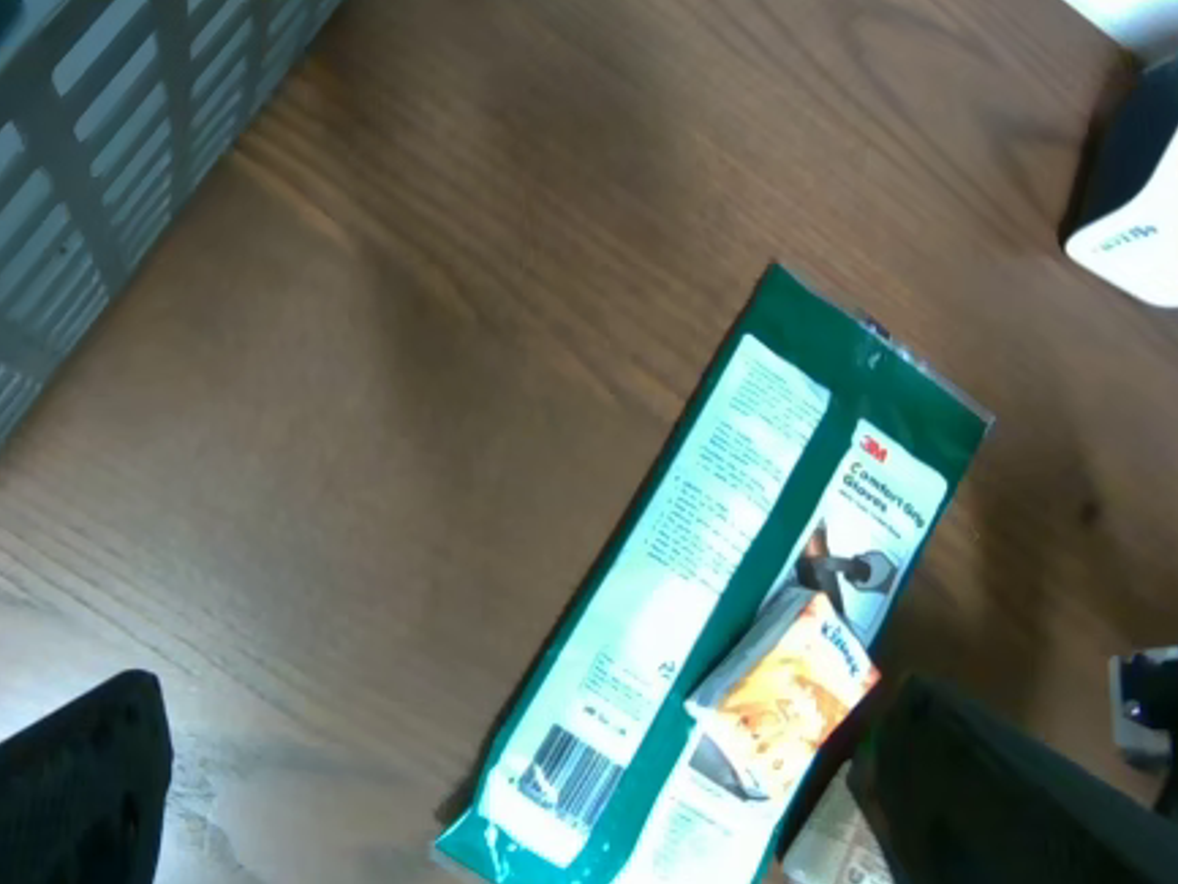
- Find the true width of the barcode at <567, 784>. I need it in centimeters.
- 4 cm.
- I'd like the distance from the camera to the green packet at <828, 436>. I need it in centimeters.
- 42 cm.
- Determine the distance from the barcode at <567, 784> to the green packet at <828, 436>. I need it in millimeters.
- 196 mm.
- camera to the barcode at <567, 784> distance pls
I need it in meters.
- 0.36 m.
